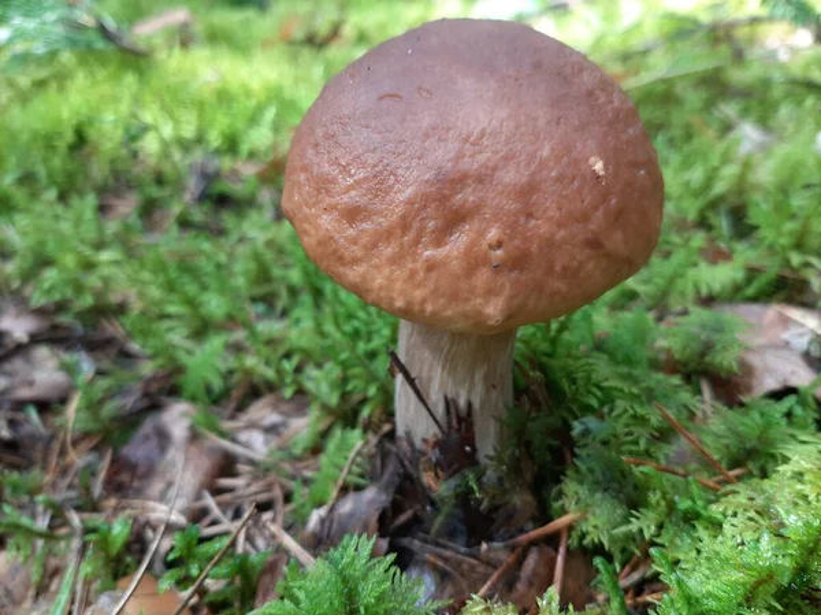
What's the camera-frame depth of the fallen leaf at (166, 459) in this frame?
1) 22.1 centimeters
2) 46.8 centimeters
1
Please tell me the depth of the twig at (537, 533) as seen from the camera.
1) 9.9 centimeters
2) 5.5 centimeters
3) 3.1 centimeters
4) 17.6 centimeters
4
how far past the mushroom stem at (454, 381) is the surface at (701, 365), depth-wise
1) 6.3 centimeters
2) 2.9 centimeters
2
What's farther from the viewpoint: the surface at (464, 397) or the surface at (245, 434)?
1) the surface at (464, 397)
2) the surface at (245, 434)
2
